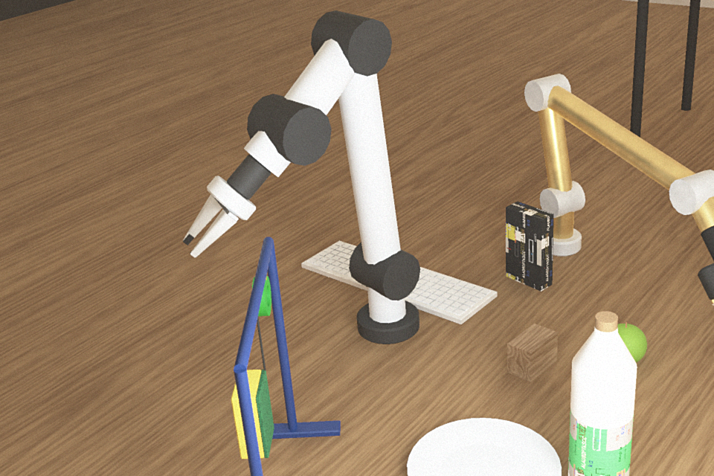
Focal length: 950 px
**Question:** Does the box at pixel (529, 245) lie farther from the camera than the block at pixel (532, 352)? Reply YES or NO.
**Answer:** YES

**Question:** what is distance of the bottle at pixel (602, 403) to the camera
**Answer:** 1.30 metres

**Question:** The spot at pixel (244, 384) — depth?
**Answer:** 1.15 metres

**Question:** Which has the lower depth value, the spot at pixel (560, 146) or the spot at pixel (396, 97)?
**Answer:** the spot at pixel (560, 146)

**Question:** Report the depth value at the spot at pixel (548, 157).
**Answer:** 2.04 metres

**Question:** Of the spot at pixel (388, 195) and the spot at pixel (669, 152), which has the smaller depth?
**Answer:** the spot at pixel (388, 195)

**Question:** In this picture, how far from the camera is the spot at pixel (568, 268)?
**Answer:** 2.04 metres

